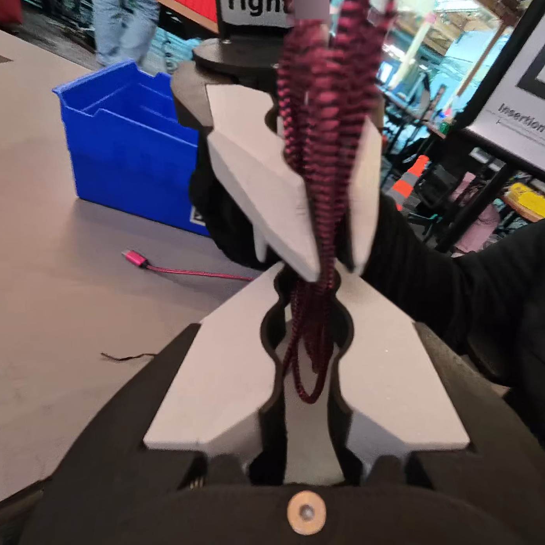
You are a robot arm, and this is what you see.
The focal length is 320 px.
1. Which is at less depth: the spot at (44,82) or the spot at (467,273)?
The closer one is the spot at (467,273).
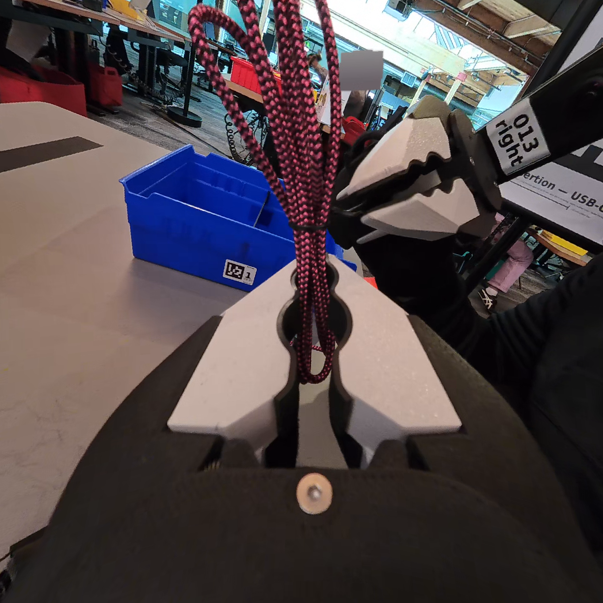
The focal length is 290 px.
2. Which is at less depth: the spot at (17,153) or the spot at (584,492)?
The closer one is the spot at (584,492).
